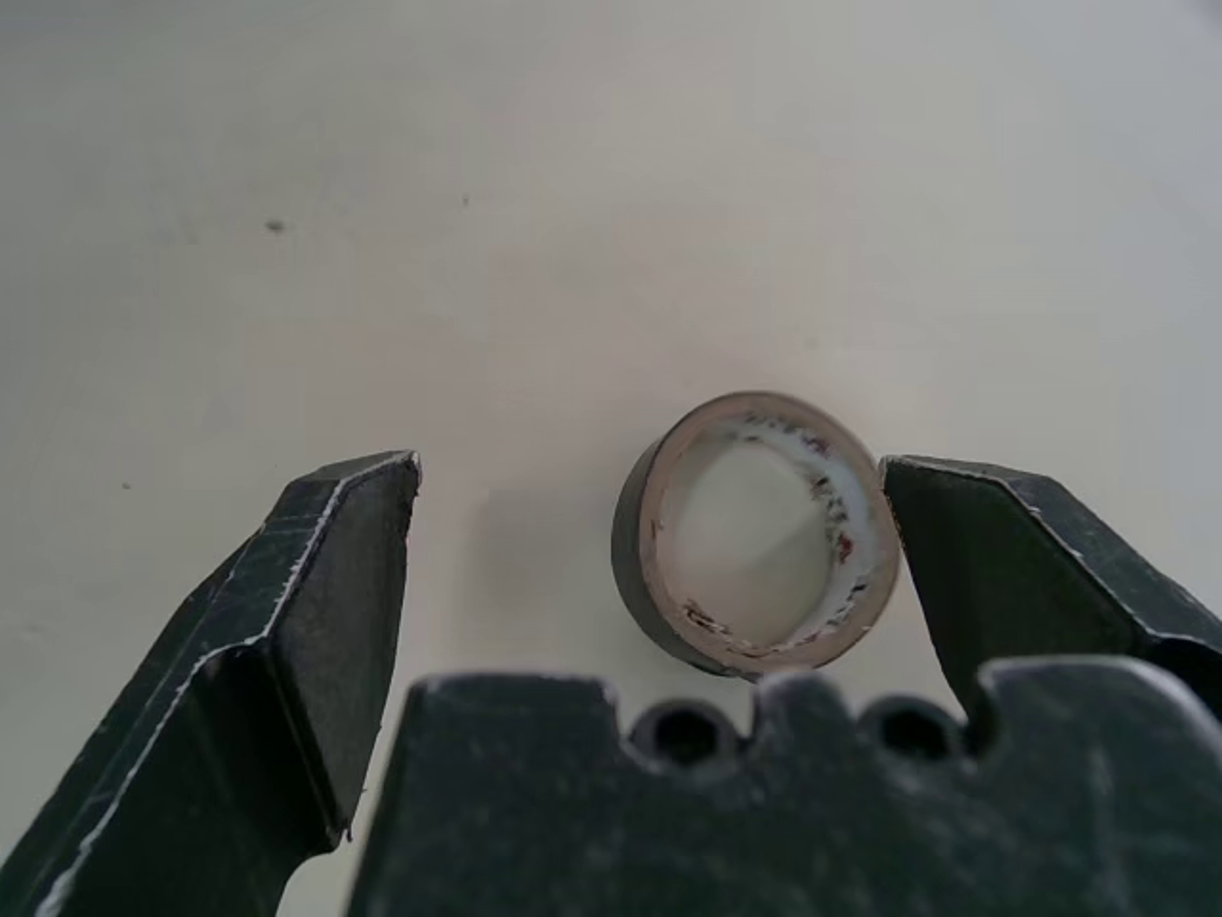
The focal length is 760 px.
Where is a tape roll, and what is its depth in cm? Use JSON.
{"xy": [837, 472], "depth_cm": 14.4}
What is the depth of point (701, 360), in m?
0.154
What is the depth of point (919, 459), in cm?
10.2
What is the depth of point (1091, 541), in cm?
6.8
